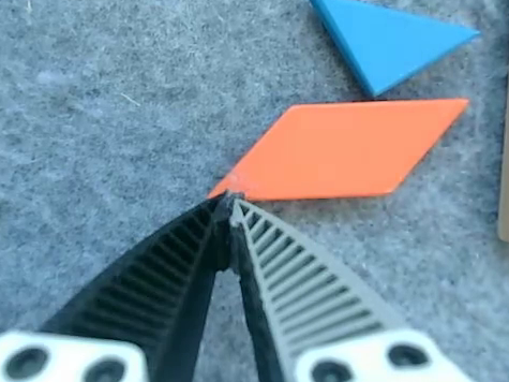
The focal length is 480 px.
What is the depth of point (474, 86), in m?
0.138
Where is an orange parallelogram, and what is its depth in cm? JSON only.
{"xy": [331, 150], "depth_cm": 12.7}
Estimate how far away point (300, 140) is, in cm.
12.7
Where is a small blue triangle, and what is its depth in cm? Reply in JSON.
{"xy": [386, 44], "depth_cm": 13.0}
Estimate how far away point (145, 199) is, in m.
0.135
